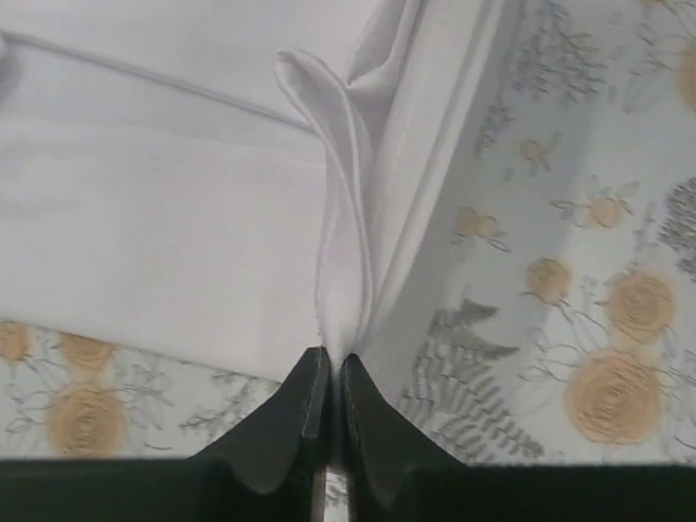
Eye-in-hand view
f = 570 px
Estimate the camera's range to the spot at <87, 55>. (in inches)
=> 11 in.
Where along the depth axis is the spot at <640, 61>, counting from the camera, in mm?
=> 253 mm.
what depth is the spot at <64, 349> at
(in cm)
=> 26 cm.
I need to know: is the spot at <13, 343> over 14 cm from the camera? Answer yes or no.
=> Yes.
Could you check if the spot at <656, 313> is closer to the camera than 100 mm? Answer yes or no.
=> No.
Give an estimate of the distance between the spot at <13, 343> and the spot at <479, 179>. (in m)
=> 0.23 m.
